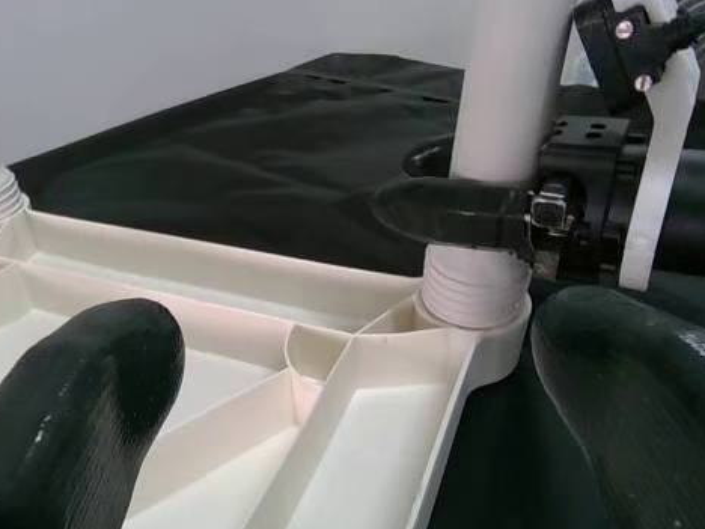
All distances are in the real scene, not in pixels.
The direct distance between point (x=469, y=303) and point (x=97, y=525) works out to 0.200 m.
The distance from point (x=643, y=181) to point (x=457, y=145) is 0.066 m.
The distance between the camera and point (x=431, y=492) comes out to 0.208 m.
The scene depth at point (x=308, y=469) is 0.220 m.
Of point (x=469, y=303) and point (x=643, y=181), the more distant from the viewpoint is point (x=469, y=303).
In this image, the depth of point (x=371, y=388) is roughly 0.257 m.
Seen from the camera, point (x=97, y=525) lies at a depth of 0.068 m.
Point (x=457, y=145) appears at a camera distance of 0.237 m.
